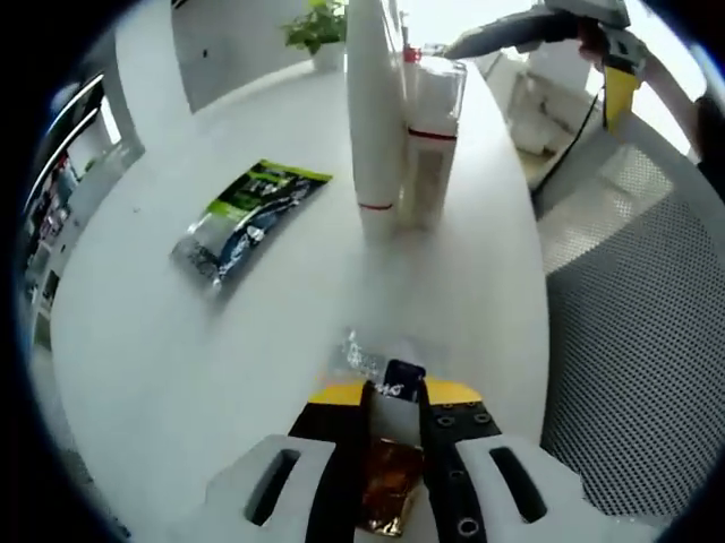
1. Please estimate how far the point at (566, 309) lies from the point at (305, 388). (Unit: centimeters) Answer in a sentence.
The vector from the point at (566, 309) to the point at (305, 388) has a length of 19.2 centimeters.
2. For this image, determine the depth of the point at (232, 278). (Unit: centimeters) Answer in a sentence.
The range from the camera to the point at (232, 278) is 16.0 centimeters.
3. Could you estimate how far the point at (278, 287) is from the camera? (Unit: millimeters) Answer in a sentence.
From the viewpoint of this photo, the point at (278, 287) is 155 millimeters away.
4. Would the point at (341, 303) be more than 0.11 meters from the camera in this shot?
Yes
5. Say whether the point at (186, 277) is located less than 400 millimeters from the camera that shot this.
Yes
